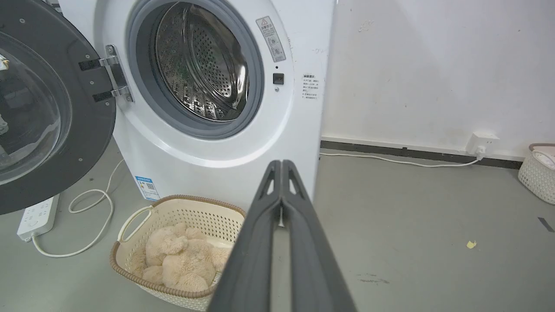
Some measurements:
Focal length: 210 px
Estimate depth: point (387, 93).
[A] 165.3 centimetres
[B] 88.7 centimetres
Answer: B
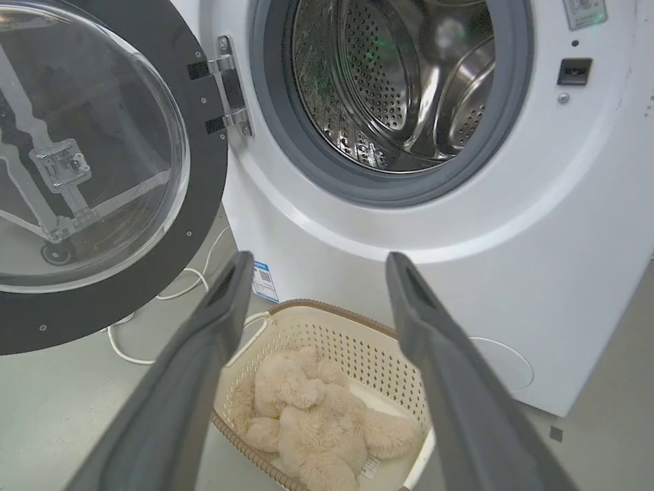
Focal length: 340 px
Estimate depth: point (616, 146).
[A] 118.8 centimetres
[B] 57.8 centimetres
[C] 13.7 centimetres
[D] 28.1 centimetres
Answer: D
